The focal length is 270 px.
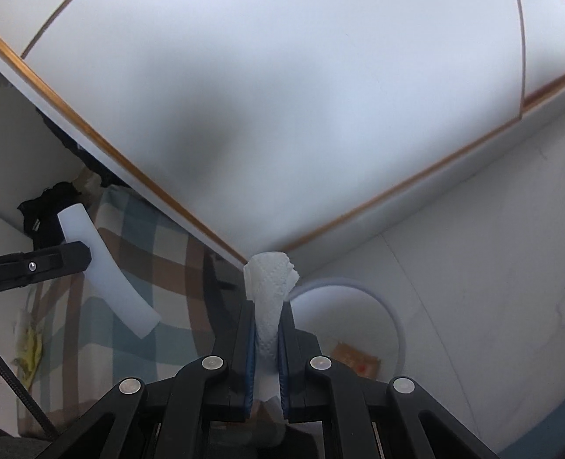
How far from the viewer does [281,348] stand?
88mm

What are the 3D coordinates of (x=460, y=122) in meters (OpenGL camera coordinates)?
(0.336, 0.203, -0.398)

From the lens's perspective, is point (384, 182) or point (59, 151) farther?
point (59, 151)

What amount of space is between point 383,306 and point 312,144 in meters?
0.239

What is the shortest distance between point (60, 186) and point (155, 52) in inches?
58.76

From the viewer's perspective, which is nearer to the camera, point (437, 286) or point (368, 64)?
point (368, 64)

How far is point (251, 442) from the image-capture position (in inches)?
12.18

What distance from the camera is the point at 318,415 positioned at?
0.065 metres

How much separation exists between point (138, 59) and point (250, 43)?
0.124 meters

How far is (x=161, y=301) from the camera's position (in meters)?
0.340

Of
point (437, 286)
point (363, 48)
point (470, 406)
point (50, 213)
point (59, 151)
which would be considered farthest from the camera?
point (59, 151)

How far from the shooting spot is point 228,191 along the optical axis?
0.392m

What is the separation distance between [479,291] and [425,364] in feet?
0.563

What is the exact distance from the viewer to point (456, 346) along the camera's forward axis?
0.382 m

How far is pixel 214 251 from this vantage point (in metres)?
0.472

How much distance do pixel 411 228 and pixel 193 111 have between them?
487mm

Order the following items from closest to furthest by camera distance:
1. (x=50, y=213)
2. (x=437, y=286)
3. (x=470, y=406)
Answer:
(x=470, y=406), (x=437, y=286), (x=50, y=213)

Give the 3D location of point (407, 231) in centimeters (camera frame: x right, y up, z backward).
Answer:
(27.5, -0.2, -55.0)

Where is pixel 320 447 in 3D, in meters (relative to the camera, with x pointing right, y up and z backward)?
(0.080, -0.414, -0.387)

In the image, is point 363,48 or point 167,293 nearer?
point 363,48

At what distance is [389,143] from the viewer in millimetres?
404

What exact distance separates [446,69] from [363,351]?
0.505 m

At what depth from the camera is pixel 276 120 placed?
1.078ft
